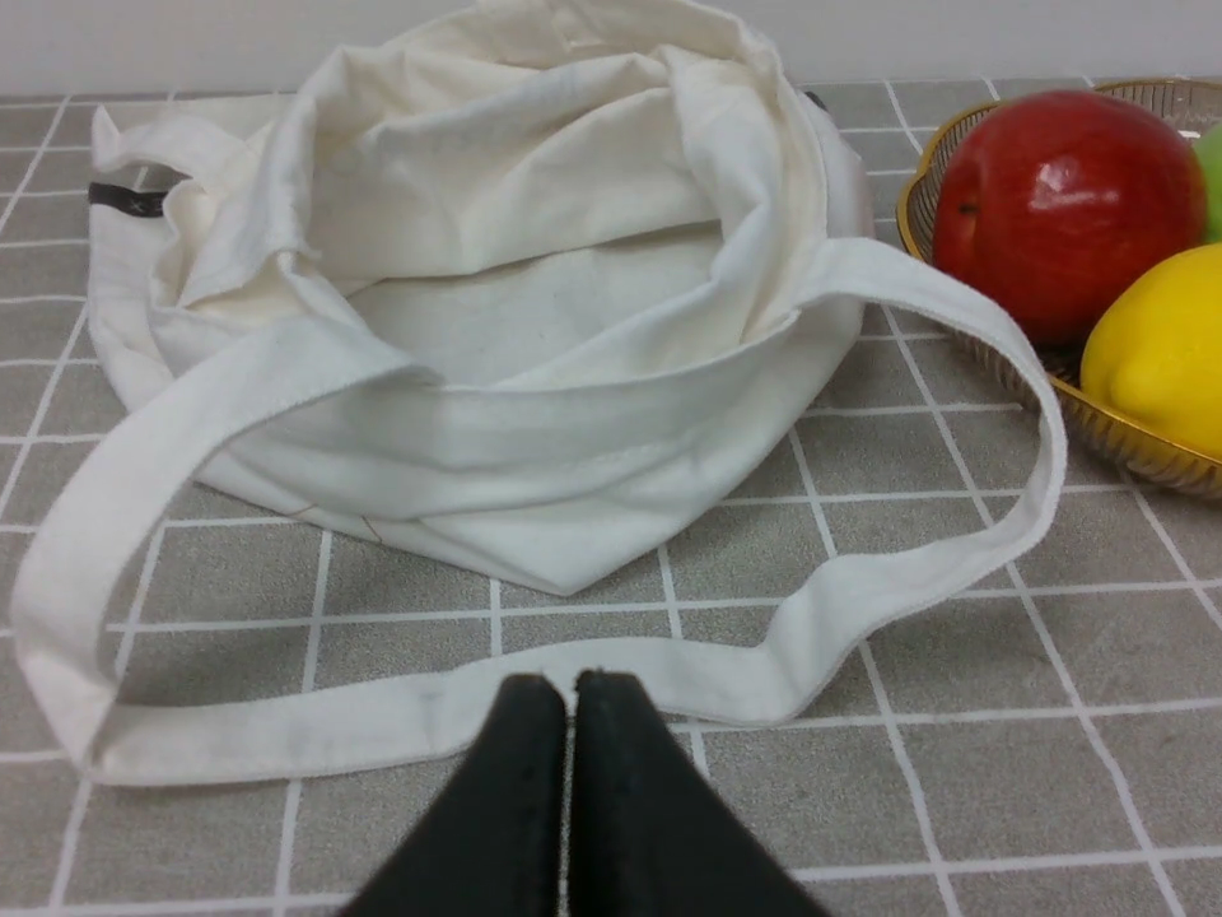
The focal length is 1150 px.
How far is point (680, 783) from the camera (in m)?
0.092
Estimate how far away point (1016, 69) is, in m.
0.559
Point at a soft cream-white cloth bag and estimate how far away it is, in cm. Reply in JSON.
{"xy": [475, 313], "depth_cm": 40.7}
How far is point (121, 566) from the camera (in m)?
0.231
